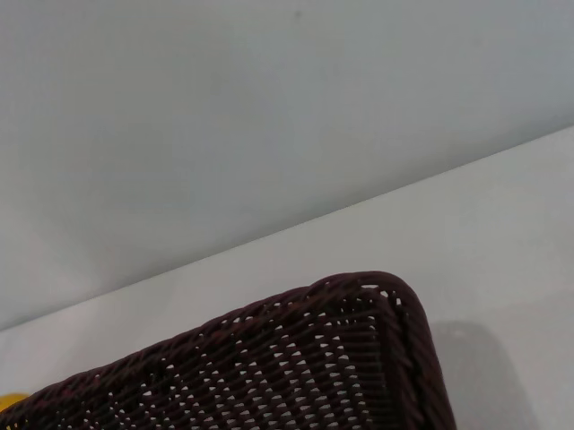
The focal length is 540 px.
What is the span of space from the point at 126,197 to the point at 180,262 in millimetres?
99

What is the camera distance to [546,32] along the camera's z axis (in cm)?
36.7

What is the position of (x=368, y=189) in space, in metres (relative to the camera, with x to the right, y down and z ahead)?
(0.066, -0.024, 0.479)

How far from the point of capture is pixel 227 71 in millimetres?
403

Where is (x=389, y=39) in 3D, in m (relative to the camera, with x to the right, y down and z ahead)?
(0.067, -0.122, 0.378)

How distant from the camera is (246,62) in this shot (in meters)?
0.397

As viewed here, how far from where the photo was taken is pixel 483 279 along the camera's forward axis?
13.60 inches

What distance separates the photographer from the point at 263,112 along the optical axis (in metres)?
0.428

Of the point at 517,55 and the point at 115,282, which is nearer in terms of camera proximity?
the point at 517,55

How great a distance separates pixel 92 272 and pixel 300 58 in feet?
1.140

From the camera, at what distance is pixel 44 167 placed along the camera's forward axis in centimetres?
48.5

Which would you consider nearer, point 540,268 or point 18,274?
point 540,268

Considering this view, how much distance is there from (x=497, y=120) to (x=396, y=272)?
5.64 inches

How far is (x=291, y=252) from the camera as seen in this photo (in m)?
0.474

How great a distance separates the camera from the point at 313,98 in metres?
0.415

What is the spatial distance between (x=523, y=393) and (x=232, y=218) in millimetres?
308

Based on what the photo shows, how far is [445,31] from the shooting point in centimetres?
37.1

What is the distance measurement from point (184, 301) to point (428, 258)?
23.7cm

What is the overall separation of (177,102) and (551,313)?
300 millimetres

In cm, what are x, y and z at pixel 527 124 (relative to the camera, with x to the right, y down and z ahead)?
(17.9, -7.0, 41.9)

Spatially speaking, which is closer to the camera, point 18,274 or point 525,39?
point 525,39
